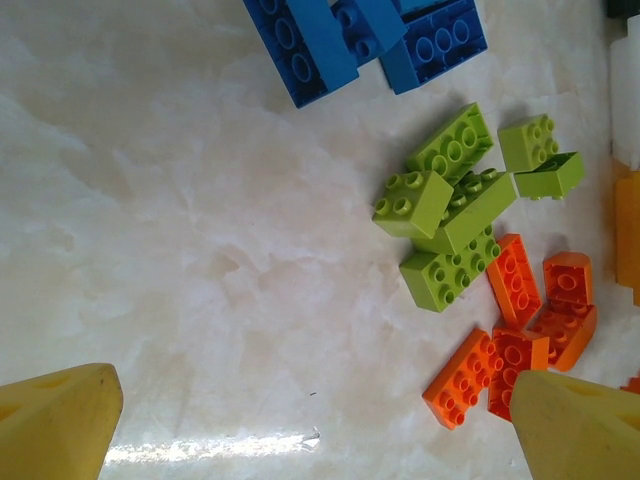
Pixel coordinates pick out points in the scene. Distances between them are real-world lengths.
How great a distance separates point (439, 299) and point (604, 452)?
0.545ft

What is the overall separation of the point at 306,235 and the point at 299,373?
0.242ft

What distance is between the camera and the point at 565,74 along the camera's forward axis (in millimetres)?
313

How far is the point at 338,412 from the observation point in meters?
0.22

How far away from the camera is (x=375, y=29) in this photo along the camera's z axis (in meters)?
0.18

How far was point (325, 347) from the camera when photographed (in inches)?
8.53

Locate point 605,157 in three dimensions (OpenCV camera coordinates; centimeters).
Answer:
(26.4, -7.8, 35.2)

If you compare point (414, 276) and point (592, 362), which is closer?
point (414, 276)

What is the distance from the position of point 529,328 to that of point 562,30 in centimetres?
23.7

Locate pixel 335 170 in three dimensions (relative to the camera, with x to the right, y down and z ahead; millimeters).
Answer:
(12, -39, 213)

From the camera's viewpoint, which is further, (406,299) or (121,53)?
(406,299)

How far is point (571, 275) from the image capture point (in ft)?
0.97

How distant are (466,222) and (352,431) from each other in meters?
0.14

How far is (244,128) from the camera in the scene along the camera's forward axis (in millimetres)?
186

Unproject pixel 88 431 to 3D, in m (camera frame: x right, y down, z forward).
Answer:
(-0.048, 0.040, 0.082)

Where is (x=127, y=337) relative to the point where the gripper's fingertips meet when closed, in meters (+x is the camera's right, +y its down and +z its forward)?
(-0.080, 0.006, 0.073)

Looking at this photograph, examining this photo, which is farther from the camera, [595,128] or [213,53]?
[595,128]

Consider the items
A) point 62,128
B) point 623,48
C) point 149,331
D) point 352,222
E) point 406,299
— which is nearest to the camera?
point 62,128

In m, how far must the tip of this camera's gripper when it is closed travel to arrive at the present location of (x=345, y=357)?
0.14

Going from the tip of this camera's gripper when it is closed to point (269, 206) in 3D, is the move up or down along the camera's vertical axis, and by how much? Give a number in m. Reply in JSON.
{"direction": "up", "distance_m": 0.052}

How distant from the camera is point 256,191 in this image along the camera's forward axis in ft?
0.63

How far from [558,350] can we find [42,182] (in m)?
0.33

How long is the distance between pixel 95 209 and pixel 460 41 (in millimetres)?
210

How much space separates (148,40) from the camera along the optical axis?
0.536ft

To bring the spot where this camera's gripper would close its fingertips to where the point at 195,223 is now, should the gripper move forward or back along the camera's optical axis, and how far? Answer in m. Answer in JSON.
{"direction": "forward", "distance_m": 0.084}

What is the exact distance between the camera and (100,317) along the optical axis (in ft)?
0.53

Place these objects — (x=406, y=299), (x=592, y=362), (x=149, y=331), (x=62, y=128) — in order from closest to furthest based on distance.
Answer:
(x=62, y=128) → (x=149, y=331) → (x=406, y=299) → (x=592, y=362)
